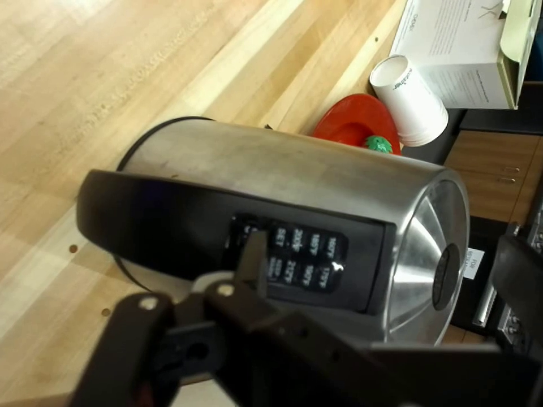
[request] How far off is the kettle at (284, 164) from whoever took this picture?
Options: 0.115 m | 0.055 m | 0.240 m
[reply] 0.240 m
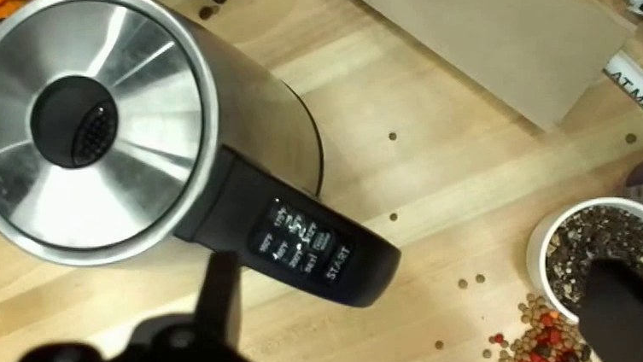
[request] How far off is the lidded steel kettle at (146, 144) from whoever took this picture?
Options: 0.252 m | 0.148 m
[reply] 0.252 m
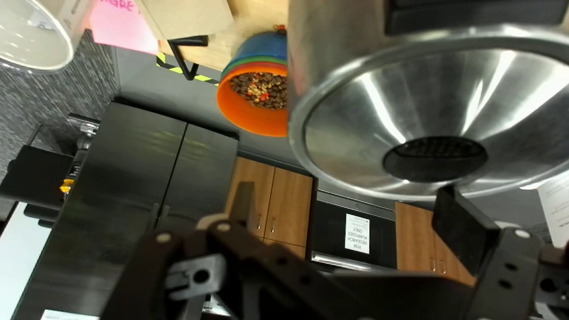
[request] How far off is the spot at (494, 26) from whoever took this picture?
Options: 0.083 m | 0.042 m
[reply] 0.083 m
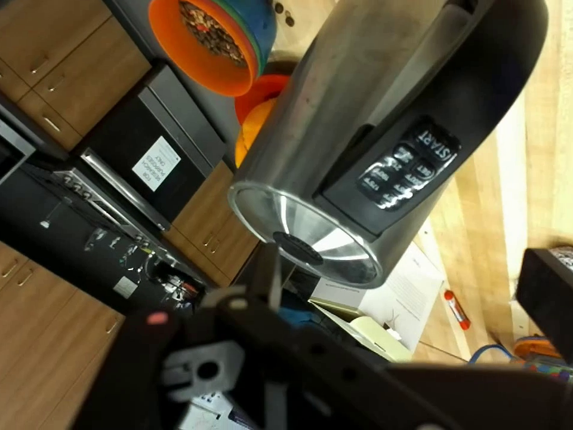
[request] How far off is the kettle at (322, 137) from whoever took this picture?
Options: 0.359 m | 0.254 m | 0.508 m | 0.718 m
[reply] 0.254 m
